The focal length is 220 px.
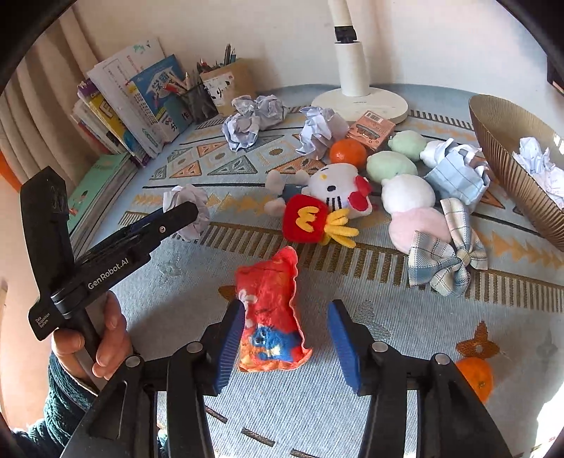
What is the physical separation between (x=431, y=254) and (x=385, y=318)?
0.178 feet

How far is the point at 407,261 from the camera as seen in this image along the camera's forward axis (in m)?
0.15

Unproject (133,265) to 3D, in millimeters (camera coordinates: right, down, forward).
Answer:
(-93, 9, 111)

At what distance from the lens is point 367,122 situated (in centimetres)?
20.7

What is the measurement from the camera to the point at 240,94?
1.132 ft

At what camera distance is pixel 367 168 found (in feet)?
0.60

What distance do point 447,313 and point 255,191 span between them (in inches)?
8.72

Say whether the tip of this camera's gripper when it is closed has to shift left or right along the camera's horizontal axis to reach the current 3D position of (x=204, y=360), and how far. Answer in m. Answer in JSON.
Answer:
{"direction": "left", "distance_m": 0.031}

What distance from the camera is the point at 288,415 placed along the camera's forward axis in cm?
11.8

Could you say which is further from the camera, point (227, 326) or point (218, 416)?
point (218, 416)

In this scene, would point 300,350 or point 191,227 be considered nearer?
point 300,350

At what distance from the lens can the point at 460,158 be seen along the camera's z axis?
0.365 ft

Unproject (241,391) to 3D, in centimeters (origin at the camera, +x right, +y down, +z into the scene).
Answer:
(-3.2, 10.5, 13.4)

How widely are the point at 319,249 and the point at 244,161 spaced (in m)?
0.18

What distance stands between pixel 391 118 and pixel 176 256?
319 millimetres

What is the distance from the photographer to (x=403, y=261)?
0.495 ft

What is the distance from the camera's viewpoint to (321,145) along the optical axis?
0.22 metres

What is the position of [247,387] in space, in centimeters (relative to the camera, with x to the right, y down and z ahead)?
(-2.7, 10.1, 13.5)

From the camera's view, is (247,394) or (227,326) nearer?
(227,326)

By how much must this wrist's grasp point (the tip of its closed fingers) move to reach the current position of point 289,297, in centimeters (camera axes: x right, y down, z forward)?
(0.2, -0.5, 1.0)

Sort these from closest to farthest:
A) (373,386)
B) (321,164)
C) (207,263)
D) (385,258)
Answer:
(373,386)
(385,258)
(207,263)
(321,164)

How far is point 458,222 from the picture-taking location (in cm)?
12.3

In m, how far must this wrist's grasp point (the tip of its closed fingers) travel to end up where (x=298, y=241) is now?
0.06

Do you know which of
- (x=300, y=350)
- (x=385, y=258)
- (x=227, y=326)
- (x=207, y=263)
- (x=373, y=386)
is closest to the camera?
(x=373, y=386)

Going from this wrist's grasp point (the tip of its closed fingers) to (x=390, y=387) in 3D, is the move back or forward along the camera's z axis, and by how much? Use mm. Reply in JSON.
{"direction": "back", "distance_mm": 79}

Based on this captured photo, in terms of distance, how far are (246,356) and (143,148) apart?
0.51 metres

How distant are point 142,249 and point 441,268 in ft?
0.64
